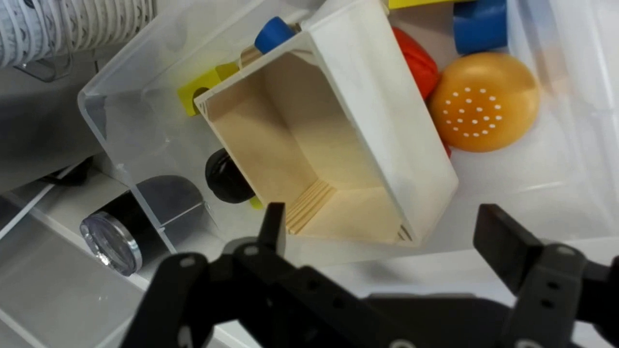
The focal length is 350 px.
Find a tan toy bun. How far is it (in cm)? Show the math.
Location: (483, 101)
Opposite edges: (465, 56), (505, 147)
Span in the image = sqrt((505 - 465)^2 + (147 - 56)^2) = 99 px
Actual span ≈ 6.8 cm
Distance = focal length * actual span / span in the image = 350 * 6.8 / 99 = 24.0 cm
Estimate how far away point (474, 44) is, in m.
0.223
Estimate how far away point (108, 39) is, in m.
0.336
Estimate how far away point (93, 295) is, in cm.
43.5
